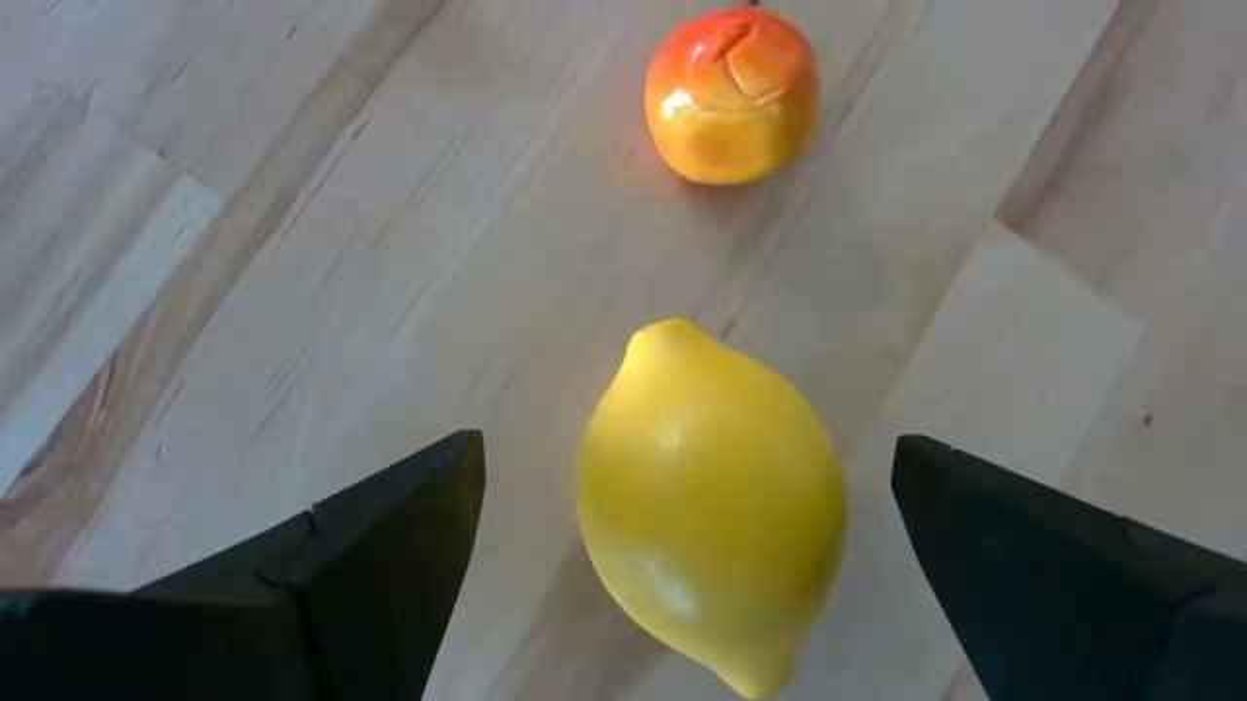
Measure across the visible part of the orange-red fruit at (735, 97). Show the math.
Physical size ≈ 3.0 cm
Edge pixels: (645, 97), (815, 97)
Apparent size = 815 − 645 = 170 px
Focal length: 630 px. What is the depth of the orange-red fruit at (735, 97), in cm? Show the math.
Depth = focal length × physical size ÷ apparent size = 630 × 3.0 ÷ 170 = 11.1 cm
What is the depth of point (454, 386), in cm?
12.5
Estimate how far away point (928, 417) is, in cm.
13.7
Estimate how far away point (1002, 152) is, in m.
0.142
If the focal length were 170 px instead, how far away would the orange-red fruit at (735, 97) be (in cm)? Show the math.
Depth = focal length × physical size ÷ apparent size = 170 × 3.0 ÷ 170 = 3.0 cm
